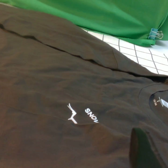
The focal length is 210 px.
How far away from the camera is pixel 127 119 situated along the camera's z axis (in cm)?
35.5

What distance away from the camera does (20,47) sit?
45.0cm

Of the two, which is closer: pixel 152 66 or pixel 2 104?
pixel 2 104

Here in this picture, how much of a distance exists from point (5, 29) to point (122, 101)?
314mm

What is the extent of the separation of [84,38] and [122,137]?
1.059 ft

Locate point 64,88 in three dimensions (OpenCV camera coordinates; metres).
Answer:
(-0.034, 0.009, 0.379)

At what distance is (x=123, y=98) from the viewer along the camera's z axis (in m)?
0.401

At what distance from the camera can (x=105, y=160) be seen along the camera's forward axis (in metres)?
0.279

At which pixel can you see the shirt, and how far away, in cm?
[16,81], 36.1 cm

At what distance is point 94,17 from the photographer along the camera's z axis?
0.629 metres

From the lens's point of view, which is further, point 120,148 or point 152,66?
point 152,66

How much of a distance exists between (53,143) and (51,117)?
0.047 m

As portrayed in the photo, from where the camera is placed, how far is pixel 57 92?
1.200 ft

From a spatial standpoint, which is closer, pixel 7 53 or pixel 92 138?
pixel 92 138

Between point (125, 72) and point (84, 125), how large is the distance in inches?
8.44

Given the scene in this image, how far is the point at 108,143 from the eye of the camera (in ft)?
0.987

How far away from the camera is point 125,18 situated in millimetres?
623

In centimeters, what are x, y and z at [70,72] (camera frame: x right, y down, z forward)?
(-2.7, -2.3, 42.5)
